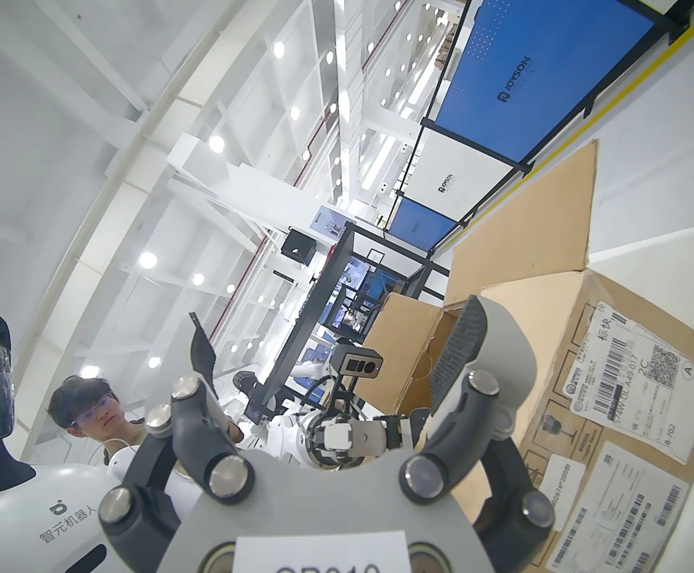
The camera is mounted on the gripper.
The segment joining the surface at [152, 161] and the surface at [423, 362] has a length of 3.95 meters.
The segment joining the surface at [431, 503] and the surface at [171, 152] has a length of 3.98 meters.
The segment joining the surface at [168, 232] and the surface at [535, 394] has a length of 4.63 meters.
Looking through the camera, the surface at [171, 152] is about 3.06 meters away.
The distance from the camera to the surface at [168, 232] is 3.85 meters.
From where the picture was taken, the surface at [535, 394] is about 0.18 meters away.
